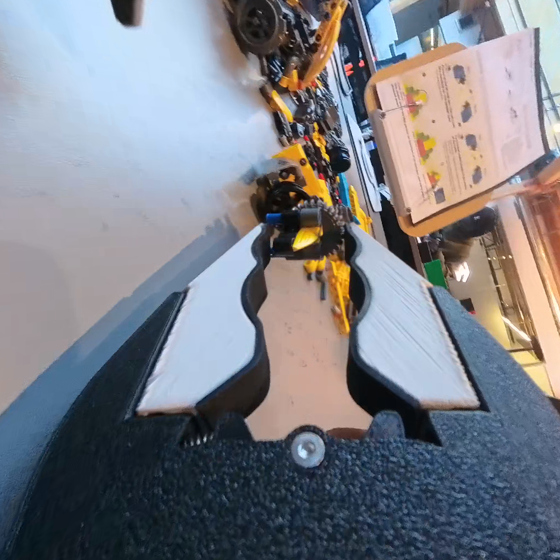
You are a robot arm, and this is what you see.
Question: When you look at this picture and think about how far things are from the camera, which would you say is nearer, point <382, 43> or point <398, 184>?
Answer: point <398, 184>

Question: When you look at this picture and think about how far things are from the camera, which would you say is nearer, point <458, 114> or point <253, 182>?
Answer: point <253, 182>

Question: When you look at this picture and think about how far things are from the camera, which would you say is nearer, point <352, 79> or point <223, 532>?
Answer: point <223, 532>

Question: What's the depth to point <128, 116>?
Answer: approx. 122 mm

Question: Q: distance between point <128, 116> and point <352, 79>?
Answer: approx. 2334 mm

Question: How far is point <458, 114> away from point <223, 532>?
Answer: approx. 727 mm

